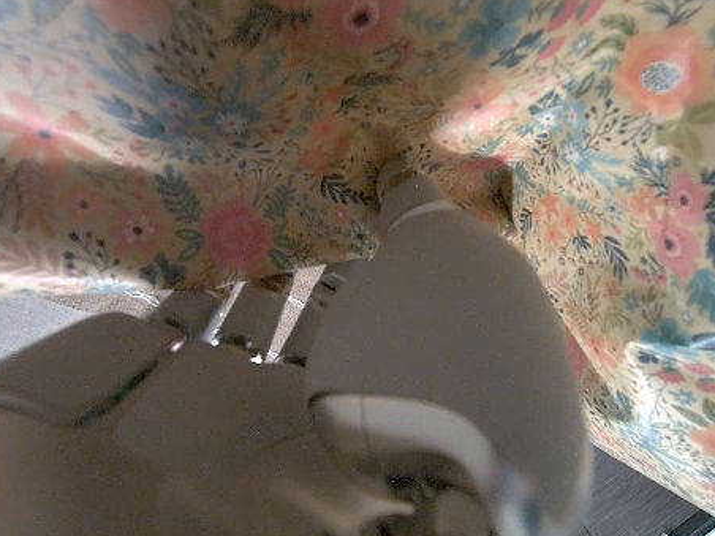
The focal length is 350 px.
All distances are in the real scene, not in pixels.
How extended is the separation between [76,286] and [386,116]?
0.098 m

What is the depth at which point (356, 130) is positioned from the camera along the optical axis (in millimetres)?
109

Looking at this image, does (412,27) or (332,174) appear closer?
(412,27)

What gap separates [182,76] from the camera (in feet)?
0.262

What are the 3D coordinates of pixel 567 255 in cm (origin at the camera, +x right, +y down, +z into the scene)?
(7.7, -0.4, 13.4)

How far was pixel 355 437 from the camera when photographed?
53 millimetres

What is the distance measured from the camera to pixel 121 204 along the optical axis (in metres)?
0.095

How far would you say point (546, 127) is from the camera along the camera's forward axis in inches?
4.90

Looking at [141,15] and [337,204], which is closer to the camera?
[141,15]

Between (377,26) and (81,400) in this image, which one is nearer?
(81,400)

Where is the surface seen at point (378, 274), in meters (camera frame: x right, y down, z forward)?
(0.004, 0.001, 0.067)

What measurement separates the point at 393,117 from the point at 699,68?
0.245ft

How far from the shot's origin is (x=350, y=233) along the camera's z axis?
12.2 cm

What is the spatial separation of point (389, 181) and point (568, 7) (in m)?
0.057

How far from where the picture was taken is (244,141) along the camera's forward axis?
10.0 centimetres

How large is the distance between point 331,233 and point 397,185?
0.028m

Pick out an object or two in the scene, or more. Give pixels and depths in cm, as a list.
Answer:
- paper (225,220): 10.8 cm

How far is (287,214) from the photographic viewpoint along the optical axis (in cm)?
11.4
